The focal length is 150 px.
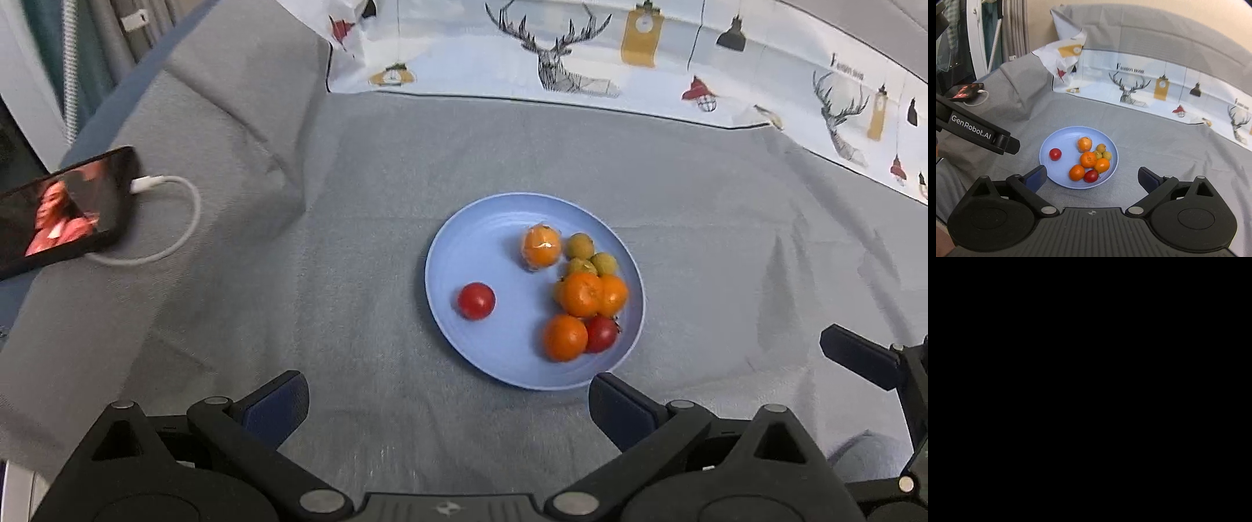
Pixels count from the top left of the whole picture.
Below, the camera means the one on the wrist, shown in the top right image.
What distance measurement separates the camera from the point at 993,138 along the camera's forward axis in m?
0.113

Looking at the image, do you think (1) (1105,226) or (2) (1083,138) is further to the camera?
(2) (1083,138)

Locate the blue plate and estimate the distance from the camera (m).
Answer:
(1062, 138), 0.405 m

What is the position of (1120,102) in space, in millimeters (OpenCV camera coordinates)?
(111, -120, 580)

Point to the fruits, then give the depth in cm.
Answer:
(1088, 159), 31.9 cm

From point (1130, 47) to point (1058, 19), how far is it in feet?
1.254

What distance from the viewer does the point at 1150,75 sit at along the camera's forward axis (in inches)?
22.56

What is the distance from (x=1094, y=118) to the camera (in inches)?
19.62

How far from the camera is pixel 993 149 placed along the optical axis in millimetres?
112

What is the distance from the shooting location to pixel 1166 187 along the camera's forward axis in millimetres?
75

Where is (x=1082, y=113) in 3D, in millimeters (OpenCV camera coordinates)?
(-34, -67, 514)

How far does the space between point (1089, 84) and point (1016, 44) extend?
619 mm

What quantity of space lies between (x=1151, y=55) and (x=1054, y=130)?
49.1cm

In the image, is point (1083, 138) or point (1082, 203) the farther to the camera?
point (1083, 138)

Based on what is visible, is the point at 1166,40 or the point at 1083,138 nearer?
the point at 1083,138

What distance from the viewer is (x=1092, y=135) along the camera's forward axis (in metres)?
0.419

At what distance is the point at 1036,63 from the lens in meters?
0.474

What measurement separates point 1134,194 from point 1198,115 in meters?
0.485

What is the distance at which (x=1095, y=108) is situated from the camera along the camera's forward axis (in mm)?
545
